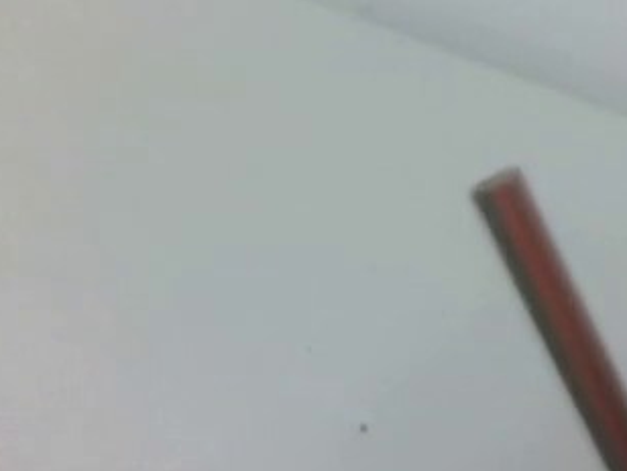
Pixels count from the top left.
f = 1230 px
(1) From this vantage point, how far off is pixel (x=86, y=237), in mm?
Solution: Close to 530 mm.
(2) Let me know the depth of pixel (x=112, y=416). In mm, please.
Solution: 424 mm from the camera.
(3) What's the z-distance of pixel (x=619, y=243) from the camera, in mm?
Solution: It's roughly 501 mm from the lens.
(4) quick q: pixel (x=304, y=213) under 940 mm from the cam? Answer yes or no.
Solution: Yes
